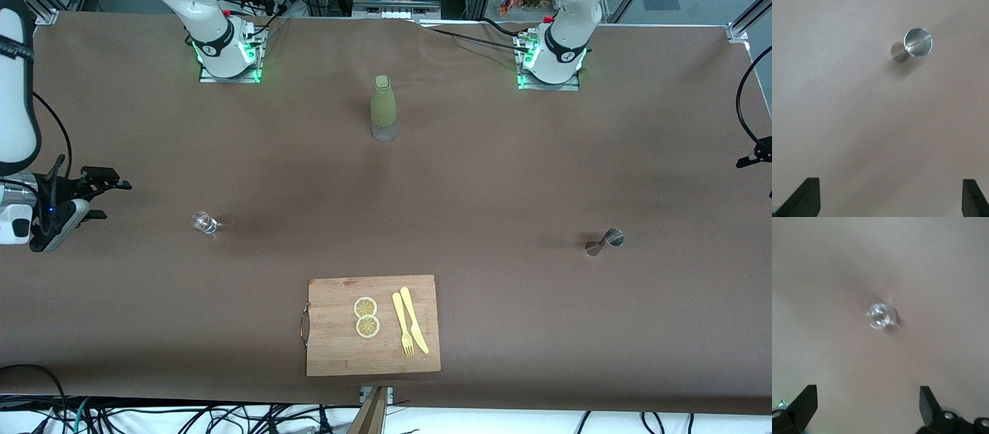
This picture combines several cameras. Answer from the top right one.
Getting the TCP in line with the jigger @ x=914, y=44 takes two centimetres right and twelve centimetres up.
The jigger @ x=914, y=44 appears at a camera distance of thirty-nine centimetres.
